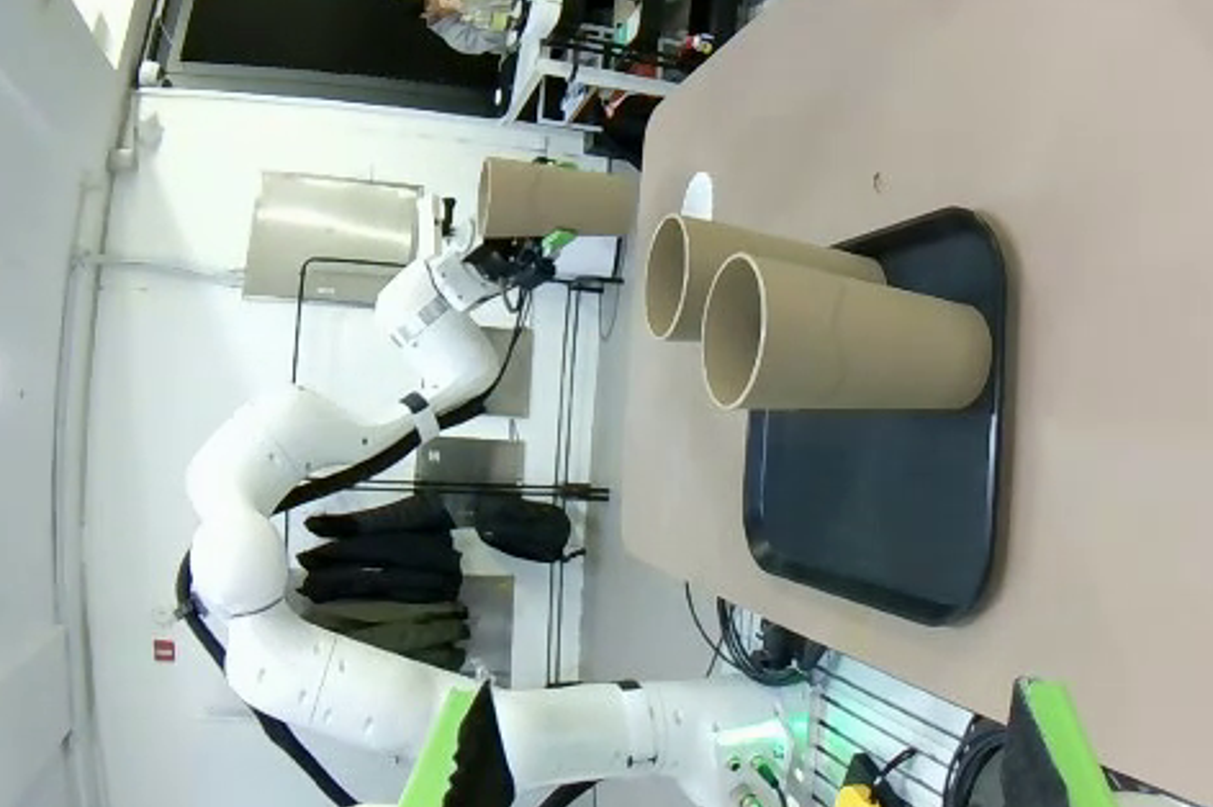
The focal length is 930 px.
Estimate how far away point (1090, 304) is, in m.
0.469
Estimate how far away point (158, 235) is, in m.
3.580
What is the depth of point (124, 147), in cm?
335.9
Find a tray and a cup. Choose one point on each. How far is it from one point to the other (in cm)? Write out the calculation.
Tray: pixel (872, 507), depth ≈ 65.8 cm
Cup: pixel (797, 340), depth ≈ 47.9 cm
Difference across the image ≈ 11.8 cm
Depth difference = 65.8 - 47.9 = 17.9 cm
Total distance = sqrt(difference across the image^2 + depth difference^2) = sqrt(11.8^2 + 17.9^2) = 21.4 cm
